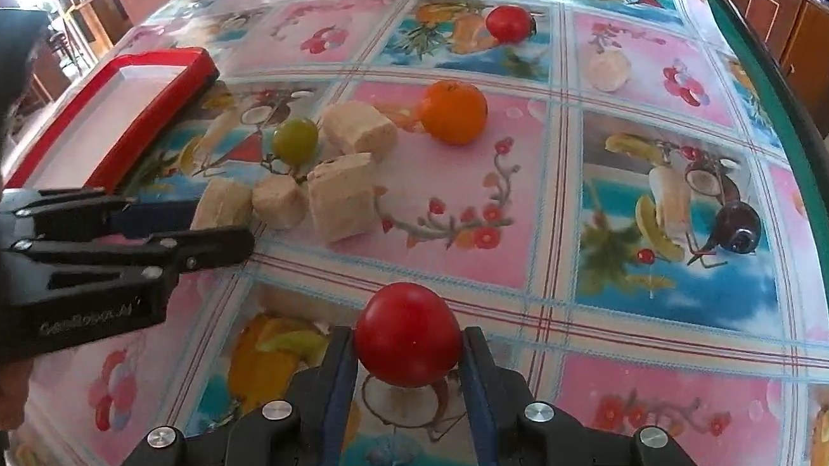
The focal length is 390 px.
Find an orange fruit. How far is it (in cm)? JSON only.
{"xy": [454, 109], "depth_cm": 18.6}
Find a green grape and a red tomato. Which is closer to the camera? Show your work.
Green grape: at (295, 140), depth ≈ 19.7 cm
Red tomato: at (407, 338), depth ≈ 10.7 cm
Depths: 10.7 < 19.7
Closer to the camera: red tomato
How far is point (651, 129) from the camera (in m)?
0.19
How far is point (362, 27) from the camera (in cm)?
29.1
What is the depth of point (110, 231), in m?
0.15
